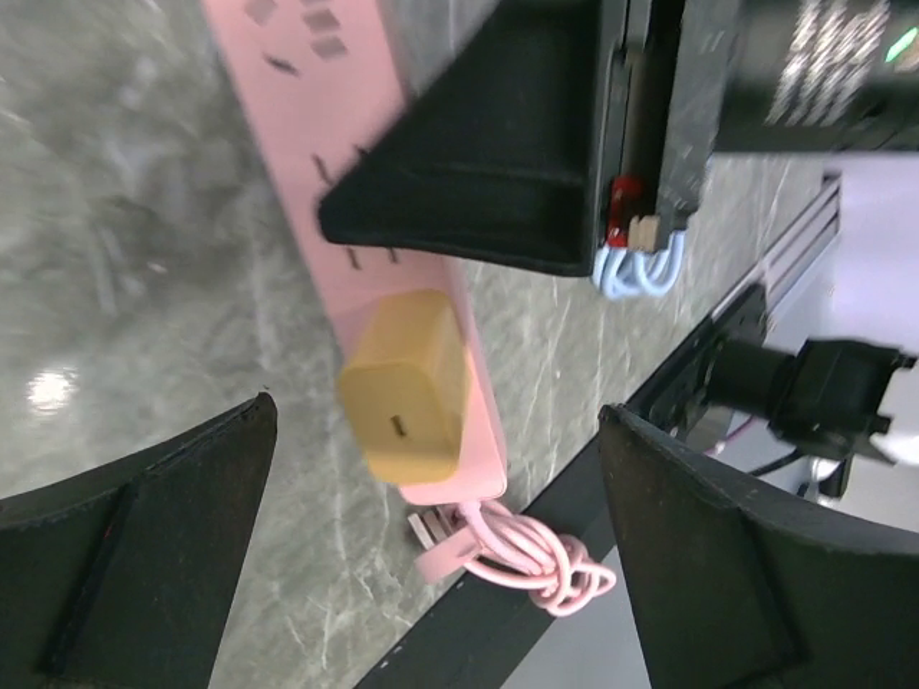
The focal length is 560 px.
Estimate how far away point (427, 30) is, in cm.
24.7
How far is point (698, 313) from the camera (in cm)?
47.4
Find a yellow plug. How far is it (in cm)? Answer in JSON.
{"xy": [404, 383], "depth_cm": 14.4}
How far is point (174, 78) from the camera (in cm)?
19.1
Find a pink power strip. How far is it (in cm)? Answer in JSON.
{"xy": [310, 68], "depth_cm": 14.4}
